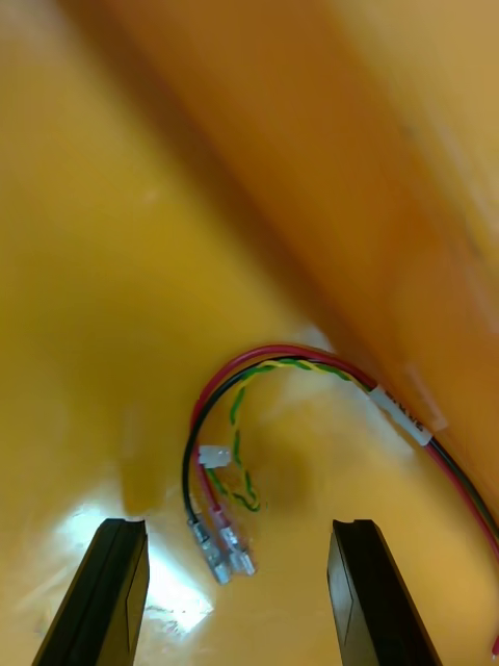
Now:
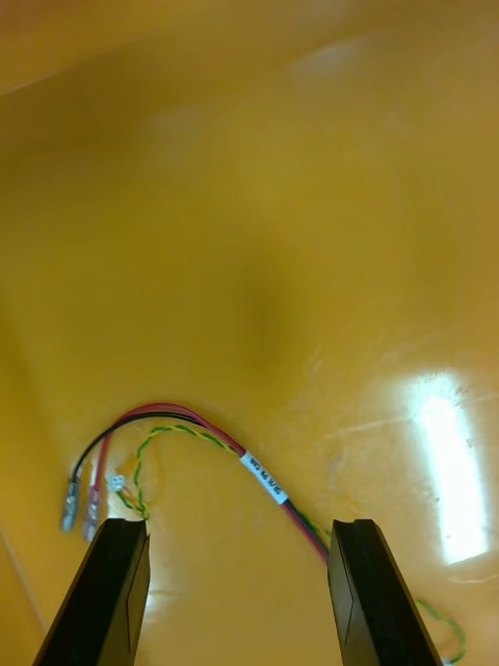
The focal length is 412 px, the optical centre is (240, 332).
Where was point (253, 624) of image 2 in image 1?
out of view
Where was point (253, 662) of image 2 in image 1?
out of view
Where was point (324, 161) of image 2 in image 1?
out of view
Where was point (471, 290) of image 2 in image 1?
[74, 394]
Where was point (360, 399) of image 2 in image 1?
[29, 558]
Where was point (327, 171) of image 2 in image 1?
out of view
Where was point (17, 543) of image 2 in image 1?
out of view
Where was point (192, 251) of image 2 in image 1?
out of view
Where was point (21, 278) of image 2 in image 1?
out of view
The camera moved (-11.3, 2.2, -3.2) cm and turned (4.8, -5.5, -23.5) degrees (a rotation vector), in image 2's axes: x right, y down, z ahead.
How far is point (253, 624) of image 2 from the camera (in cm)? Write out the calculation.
Match in image 1: out of view, so can't triangulate
Depth by eye ≈ 16.9 cm
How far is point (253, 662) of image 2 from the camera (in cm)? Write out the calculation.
Match in image 1: out of view, so can't triangulate
Depth by eye ≈ 17.3 cm
